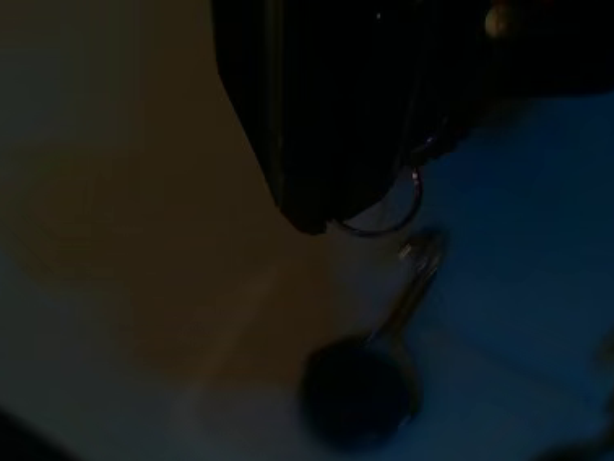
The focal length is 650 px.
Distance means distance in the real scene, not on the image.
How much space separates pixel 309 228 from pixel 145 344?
0.044 meters

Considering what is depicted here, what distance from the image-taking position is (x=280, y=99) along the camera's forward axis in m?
0.076

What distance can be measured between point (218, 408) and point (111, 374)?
2.2cm

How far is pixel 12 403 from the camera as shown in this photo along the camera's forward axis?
11.5 cm

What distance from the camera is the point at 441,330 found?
118 mm

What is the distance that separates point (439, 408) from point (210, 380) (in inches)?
1.63

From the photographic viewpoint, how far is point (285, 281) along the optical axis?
0.406 ft

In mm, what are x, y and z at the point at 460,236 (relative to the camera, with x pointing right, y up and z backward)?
(29, -1, -126)

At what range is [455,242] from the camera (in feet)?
0.412

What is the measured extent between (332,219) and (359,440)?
4.1 cm

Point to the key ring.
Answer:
[380, 215]

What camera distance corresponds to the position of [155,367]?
0.117 m

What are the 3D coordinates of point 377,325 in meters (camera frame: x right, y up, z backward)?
(0.013, -0.018, -0.118)

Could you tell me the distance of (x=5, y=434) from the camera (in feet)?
0.369

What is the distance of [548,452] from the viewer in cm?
10.7
